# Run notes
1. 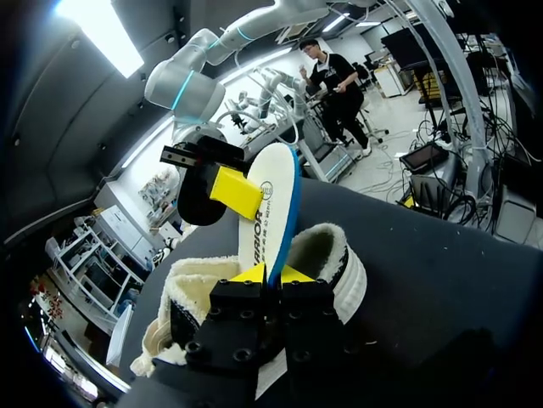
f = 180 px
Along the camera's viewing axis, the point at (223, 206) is 22.9 cm out.
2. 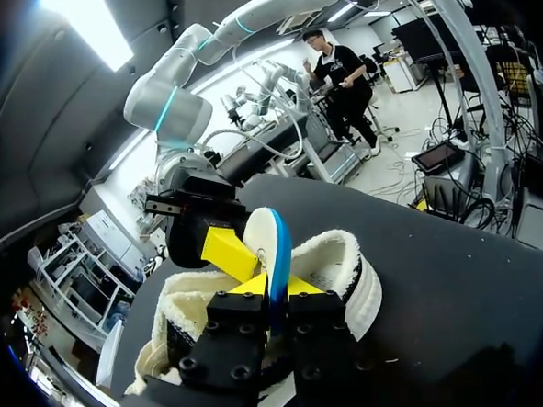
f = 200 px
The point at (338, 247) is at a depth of 12.8 cm.
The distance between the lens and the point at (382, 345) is 8.5 cm.
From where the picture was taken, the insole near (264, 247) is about 11.2 cm away.
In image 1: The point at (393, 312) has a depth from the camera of 8.7 cm.
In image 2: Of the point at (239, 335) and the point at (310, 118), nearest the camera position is the point at (239, 335).
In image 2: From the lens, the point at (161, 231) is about 330.1 cm away.
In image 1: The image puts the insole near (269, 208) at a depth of 11.2 cm.
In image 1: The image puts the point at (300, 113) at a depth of 168.8 cm.
